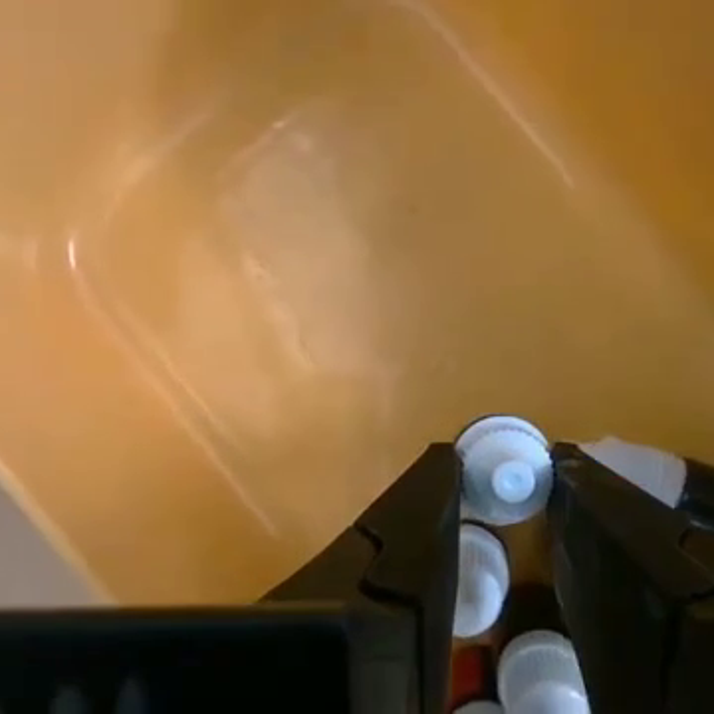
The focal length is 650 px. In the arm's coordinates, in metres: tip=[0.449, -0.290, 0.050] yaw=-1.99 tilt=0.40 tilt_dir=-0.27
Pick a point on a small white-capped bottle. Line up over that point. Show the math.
Small white-capped bottle: at (500, 471)
Going straight down, the gripper lands at: (509, 467)
Gap right in the image ≈ -0.001 m
Gap up in the image ≈ 0.001 m
Image right, in the arm's axes = (cos(yaw), sin(yaw)) = (cos(-1.99), sin(-1.99)) = (-0.407, -0.913)
Image up, in the arm's axes = (-sin(yaw), cos(yaw)) = (0.913, -0.407)
Move = gap right × image right + gap up × image up = -0.001 × (-0.407, -0.913) + 0.001 × (0.913, -0.407) = (0.001, 0.001) m
New position = tip + move = (0.449, -0.290) + (0.001, 0.001) = (0.450, -0.289) m
Distance to move = √(0.001² + 0.001²) = 0.001 m
Lined up before the move (within 0.02 m)? 0.001 < 0.02, so yes
